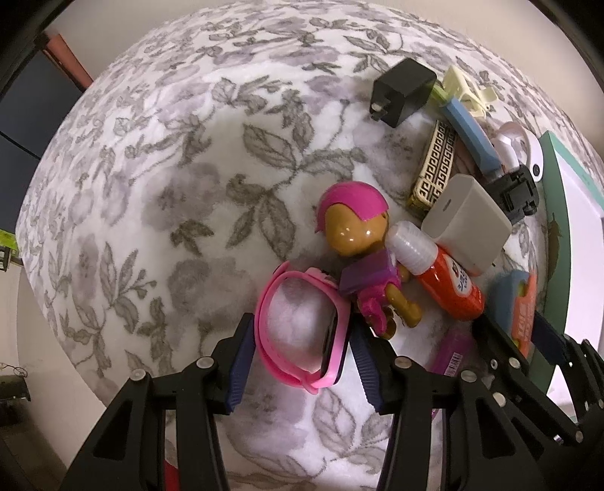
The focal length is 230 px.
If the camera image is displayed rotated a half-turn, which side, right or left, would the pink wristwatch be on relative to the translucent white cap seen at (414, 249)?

Right.

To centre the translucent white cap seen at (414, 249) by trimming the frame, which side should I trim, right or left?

Left.

